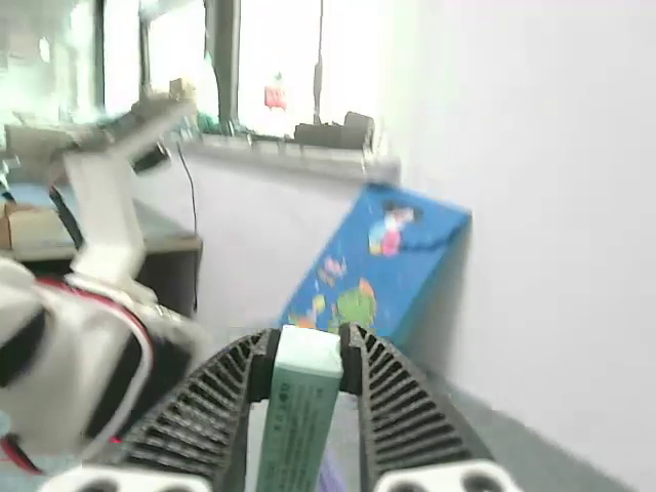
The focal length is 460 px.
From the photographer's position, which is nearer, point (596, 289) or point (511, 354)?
point (596, 289)

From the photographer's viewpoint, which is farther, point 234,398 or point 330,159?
point 330,159

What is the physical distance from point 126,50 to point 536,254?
209.2 cm

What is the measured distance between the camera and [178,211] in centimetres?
136.6

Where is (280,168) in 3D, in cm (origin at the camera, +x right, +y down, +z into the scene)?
(-11.5, -15.4, 91.3)

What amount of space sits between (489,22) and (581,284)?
1.055ft

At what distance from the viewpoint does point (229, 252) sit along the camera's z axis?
111.0cm

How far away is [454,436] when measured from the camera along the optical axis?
0.275ft

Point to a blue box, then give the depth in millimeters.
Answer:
(379, 265), 609 millimeters

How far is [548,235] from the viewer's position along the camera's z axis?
1.636 feet

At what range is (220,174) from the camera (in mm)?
1130

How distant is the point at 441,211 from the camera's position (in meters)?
0.59

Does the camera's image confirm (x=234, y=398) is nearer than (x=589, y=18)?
Yes

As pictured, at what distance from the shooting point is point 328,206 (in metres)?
0.80

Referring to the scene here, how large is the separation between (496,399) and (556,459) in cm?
9.4

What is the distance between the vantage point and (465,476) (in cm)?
7.4

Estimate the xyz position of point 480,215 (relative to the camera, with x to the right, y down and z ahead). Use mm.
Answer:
(173, -37, 564)

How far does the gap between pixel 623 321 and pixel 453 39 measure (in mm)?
387
